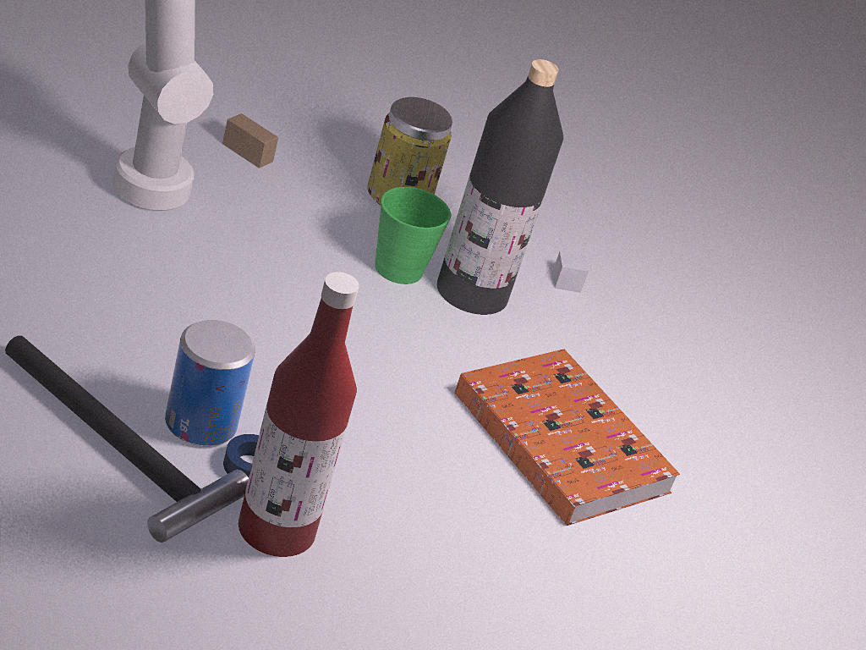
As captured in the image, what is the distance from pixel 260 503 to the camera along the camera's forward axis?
158.6 cm

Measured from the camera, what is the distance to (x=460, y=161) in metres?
2.257

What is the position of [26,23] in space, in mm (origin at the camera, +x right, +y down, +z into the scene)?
(-539, -400, 2263)

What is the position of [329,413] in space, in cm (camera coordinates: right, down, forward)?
(-9.2, 7.8, 151.1)

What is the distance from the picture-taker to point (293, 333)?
6.190 feet

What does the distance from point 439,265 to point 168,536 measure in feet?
1.971

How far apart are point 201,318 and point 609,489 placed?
48.1 cm

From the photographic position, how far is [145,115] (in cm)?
195.2

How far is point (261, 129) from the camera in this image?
83.68 inches

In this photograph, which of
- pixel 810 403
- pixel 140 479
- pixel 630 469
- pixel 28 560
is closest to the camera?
pixel 28 560

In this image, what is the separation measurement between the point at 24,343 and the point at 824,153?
4.277ft

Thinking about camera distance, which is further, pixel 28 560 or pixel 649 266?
pixel 649 266

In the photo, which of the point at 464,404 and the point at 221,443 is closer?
the point at 221,443

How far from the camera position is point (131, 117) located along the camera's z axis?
2147 mm

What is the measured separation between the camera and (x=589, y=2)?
2735 mm

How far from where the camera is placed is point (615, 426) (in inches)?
72.76

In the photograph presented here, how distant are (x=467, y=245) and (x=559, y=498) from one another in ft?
1.139
